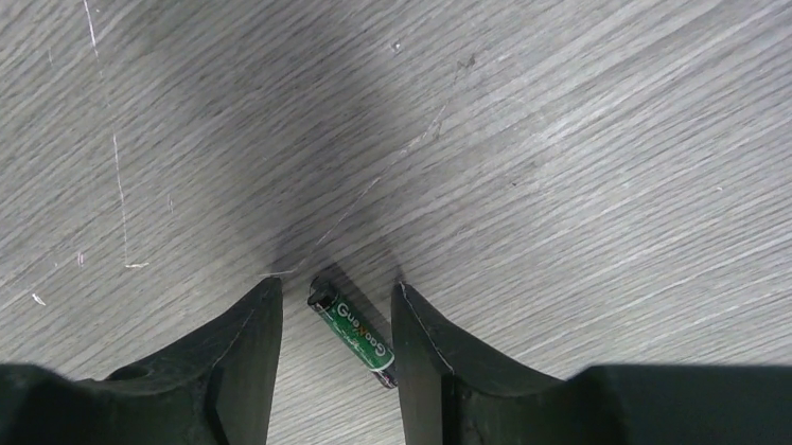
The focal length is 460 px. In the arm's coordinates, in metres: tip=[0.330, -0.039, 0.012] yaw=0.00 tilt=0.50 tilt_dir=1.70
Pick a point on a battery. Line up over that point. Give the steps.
Battery: at (347, 321)
Where the gripper would land: (335, 290)
Offset right in the picture ~ 0.004 m
Offset up in the picture ~ -0.010 m
Picture right, in the arm's axes = (cos(yaw), sin(yaw)) = (cos(0.00), sin(0.00)) = (1.000, 0.000)
Picture up, in the arm's axes = (-sin(yaw), cos(yaw)) = (0.000, 1.000)
Move = offset right * picture right + offset up * picture up = 0.004 * (1.000, 0.000) + (-0.010) * (0.000, 1.000) = (0.004, -0.010) m
Goal = tip + move = (0.330, -0.039) + (0.004, -0.010) = (0.334, -0.049) m
Distance to move = sqrt(0.004**2 + (-0.010)**2) = 0.011 m
Lined up already (within 0.02 m)? 0.011 < 0.02, so yes
